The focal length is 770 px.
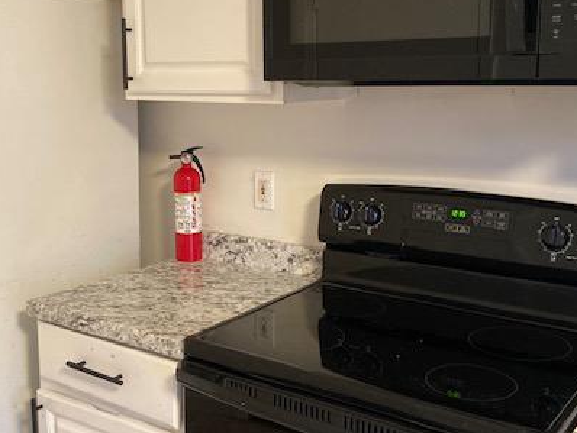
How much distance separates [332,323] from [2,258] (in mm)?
882

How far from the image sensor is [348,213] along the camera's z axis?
196cm

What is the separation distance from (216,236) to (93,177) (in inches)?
15.6

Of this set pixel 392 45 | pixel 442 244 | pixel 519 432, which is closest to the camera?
pixel 519 432

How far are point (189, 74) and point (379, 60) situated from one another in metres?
0.55

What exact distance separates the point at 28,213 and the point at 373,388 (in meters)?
1.12

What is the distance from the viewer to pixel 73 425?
1849 mm

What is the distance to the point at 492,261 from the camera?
1764 millimetres

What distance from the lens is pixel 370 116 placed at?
6.51 ft

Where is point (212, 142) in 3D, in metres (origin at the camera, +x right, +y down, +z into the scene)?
(-0.23, -0.22, 2.30)

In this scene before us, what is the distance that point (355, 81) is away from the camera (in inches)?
64.4

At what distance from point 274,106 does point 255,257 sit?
0.43m

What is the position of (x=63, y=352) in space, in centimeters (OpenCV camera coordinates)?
(-54, 32, 183)

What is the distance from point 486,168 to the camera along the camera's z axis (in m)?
1.83

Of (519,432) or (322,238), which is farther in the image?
(322,238)

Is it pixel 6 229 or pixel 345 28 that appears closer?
pixel 345 28

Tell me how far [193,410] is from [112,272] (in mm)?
803

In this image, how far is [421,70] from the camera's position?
1.49 meters

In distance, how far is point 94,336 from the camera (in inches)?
69.2

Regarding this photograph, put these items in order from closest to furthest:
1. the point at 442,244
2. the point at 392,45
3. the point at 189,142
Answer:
1. the point at 392,45
2. the point at 442,244
3. the point at 189,142

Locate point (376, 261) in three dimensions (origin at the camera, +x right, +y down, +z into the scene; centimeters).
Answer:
(22, 11, 193)

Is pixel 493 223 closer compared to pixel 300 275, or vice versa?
pixel 493 223

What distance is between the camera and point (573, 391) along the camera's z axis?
1352 mm
